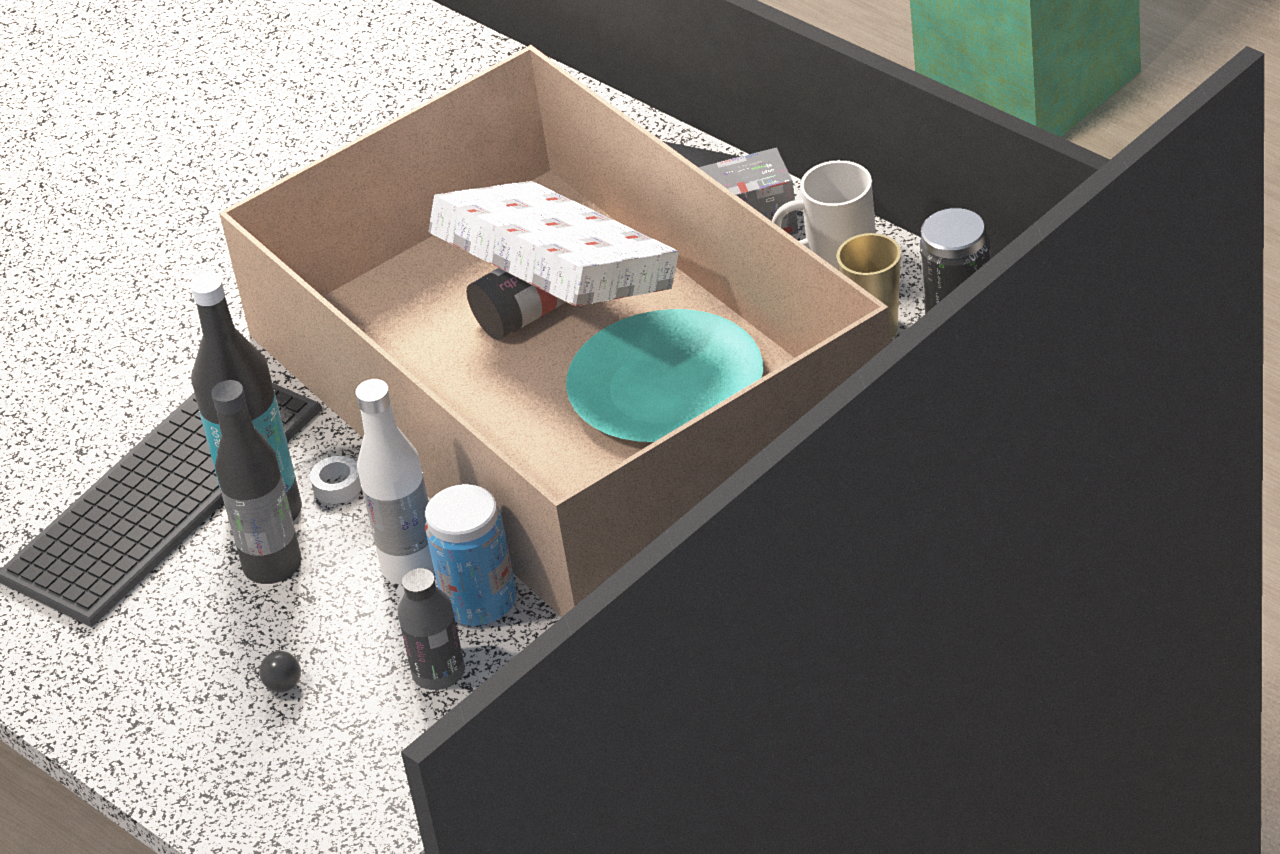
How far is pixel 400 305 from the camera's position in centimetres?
379.0

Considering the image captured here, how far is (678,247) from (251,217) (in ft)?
1.475

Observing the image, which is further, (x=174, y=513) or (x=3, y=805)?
(x=3, y=805)

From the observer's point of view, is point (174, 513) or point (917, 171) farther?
point (917, 171)

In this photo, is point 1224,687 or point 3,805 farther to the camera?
point 3,805

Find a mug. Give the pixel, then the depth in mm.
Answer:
(833,207), 3689 mm

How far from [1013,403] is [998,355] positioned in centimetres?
7.1

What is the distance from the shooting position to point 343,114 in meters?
4.055

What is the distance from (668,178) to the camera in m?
3.693

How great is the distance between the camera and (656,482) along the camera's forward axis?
336.2 cm

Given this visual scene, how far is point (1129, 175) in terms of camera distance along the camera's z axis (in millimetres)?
3164

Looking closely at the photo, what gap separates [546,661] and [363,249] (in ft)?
3.631

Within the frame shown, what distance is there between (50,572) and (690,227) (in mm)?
750

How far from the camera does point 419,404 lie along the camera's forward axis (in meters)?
3.459

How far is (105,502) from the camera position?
141.47 inches

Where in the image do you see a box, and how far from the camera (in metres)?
(553,242), 3.593 metres

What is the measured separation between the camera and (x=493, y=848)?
285.4cm

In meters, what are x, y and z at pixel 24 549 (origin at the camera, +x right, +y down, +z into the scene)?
(-0.617, 0.123, 3.560)

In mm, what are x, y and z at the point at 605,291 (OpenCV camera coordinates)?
(-35, -136, 3578)
